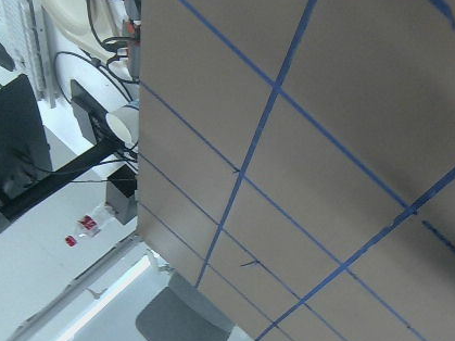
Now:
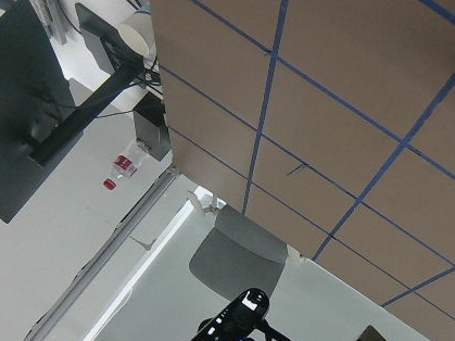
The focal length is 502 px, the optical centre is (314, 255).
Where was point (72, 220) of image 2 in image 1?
[26, 258]
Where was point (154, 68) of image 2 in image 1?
[134, 149]
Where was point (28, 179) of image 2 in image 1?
out of view
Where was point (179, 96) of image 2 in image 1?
[152, 180]
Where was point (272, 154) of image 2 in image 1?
[229, 246]
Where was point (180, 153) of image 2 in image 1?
[145, 224]
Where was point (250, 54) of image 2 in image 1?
[220, 167]
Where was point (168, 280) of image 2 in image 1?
[113, 332]
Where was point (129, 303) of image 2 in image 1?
out of view
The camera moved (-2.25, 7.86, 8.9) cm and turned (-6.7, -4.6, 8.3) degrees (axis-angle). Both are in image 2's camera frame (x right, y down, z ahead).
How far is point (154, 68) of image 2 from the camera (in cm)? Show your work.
Same point in image 1: (134, 149)
Lens distortion: small
Without the rotation = (134, 149) rotated by (6.7, 4.6, -8.3) degrees = (156, 114)
Parallax in y = 114 - 68 = 46 px
Pixels from centre = 114 - 255 = -141 px
Depth = (focal length * move down - pixels from centre * move ahead) / parallax = (502 * 7.86 - (-141) * 8.9) / 46 = (3945.72 - (-1254.9)) / 46 = 5200.62 / 46 = 113.1 cm
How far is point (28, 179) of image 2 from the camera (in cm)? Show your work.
Same point in image 1: out of view, so can't triangulate
Depth by eye ~ 119.8 cm
